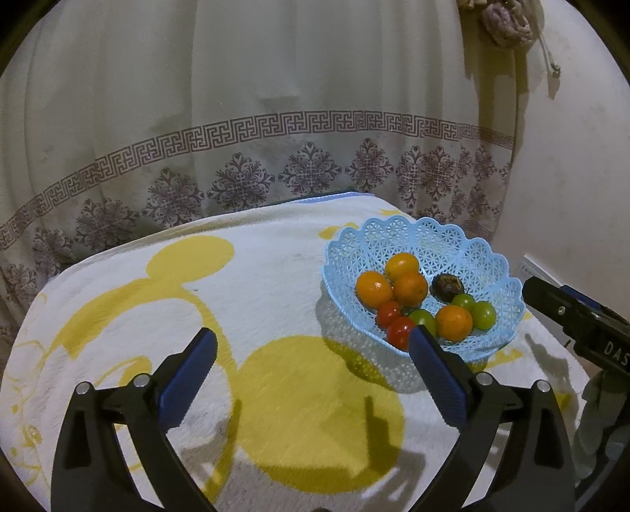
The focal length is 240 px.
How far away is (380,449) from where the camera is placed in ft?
0.445

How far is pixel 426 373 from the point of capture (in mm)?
89

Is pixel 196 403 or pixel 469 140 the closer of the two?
pixel 196 403

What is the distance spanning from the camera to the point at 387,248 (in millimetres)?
303

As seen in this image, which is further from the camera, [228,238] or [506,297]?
[228,238]

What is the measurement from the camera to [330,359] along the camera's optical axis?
0.680ft

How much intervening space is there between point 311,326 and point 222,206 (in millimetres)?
364

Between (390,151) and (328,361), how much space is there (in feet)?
1.714

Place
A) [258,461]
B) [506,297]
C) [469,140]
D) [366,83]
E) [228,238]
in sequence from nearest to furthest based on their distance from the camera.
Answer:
1. [258,461]
2. [506,297]
3. [228,238]
4. [366,83]
5. [469,140]

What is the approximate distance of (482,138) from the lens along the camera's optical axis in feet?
2.142

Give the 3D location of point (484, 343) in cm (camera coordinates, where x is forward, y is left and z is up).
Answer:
(16.6, -15.4, -7.5)

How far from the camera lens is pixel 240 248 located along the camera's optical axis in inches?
14.21

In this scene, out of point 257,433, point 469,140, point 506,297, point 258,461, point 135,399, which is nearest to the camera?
point 135,399

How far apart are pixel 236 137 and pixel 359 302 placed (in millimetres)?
383

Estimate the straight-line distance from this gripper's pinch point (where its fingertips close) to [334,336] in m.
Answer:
0.107

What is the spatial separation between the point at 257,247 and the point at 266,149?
0.233 metres

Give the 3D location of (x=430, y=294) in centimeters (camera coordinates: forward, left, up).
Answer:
(25.8, -13.8, -4.0)

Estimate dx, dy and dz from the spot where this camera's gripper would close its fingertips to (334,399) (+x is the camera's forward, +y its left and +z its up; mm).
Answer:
(45, -19, -81)

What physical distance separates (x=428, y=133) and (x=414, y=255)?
15.66 inches

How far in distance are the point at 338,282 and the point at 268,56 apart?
1.455ft

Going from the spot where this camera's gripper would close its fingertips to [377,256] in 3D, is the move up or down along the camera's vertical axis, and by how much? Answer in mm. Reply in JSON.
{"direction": "up", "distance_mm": 39}

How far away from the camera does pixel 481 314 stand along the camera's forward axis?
18.4cm

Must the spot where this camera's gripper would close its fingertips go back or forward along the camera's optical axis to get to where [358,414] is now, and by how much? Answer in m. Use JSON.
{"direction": "forward", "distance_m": 0.032}

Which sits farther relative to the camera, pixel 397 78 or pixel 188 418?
pixel 397 78

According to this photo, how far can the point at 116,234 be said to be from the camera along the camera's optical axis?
0.401 metres

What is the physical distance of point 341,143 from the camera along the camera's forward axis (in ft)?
1.644

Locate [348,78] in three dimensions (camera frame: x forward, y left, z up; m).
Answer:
(0.416, -0.079, 0.396)
